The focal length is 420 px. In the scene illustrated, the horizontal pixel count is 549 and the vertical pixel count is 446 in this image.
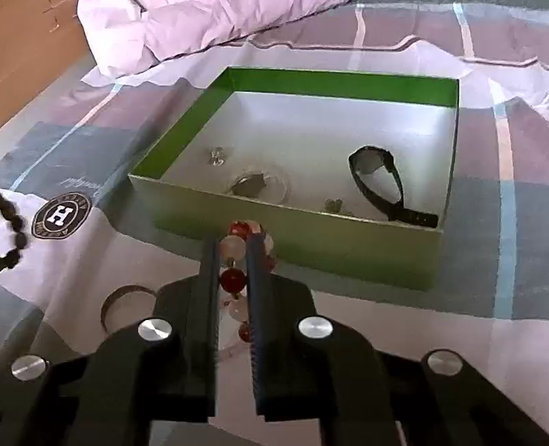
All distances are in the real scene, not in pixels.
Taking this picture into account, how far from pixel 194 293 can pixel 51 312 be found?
0.310 m

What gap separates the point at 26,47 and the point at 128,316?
562mm

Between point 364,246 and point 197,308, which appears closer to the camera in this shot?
point 197,308

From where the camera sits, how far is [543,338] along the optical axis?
0.854ft

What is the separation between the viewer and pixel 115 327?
1.104ft

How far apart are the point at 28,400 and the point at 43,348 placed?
0.314 m

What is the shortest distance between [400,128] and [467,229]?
0.148 m

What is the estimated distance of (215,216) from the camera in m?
0.353

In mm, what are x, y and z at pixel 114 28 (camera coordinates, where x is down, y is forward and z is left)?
(-334, 639, 280)

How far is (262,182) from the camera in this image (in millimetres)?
406

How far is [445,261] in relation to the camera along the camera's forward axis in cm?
33.1

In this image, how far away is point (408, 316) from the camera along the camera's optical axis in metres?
0.306

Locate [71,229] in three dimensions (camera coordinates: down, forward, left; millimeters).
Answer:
(14, 434, 227)

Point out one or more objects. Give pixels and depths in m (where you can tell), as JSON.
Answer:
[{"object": "green box", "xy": [296, 236], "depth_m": 0.328}, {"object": "metal bangle", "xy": [125, 301]}, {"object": "black watch", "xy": [377, 182], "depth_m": 0.398}]

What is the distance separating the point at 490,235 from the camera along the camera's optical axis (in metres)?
0.336

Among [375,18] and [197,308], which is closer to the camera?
[197,308]

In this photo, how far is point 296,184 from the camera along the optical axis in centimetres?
42.4
